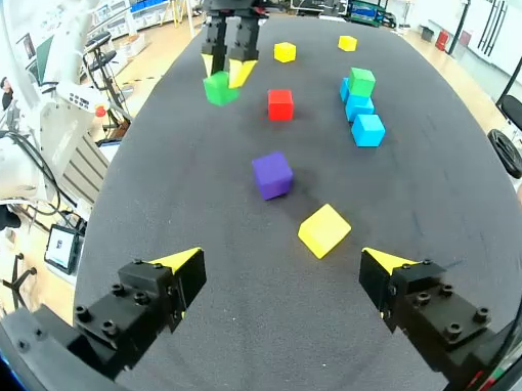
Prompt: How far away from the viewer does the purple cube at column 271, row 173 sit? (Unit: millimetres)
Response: The distance between the lens and the purple cube at column 271, row 173 is 192 millimetres.

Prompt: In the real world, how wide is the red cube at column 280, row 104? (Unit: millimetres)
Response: The true width of the red cube at column 280, row 104 is 31 millimetres.

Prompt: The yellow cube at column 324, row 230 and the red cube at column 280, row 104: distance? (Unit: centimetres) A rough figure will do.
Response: Between the yellow cube at column 324, row 230 and the red cube at column 280, row 104, the distance is 16 centimetres.

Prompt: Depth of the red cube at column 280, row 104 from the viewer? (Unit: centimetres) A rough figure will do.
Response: The distance between the lens and the red cube at column 280, row 104 is 25 centimetres.

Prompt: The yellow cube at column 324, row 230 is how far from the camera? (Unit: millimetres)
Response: From where the picture was taken, the yellow cube at column 324, row 230 is about 163 millimetres away.

